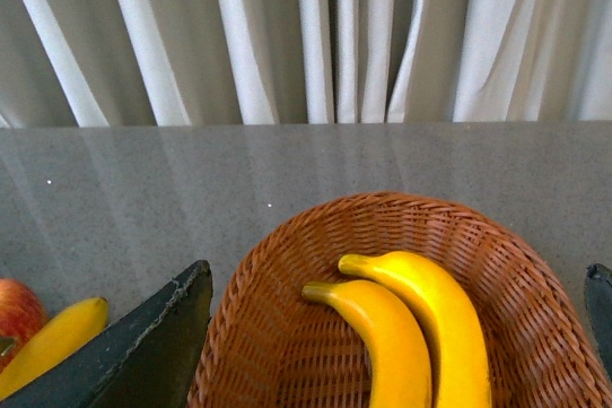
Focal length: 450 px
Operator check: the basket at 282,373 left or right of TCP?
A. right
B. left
B
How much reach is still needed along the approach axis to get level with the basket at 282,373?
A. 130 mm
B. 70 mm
A
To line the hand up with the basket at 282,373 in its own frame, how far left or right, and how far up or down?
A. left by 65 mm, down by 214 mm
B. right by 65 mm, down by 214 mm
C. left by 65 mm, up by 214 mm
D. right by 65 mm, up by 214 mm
A
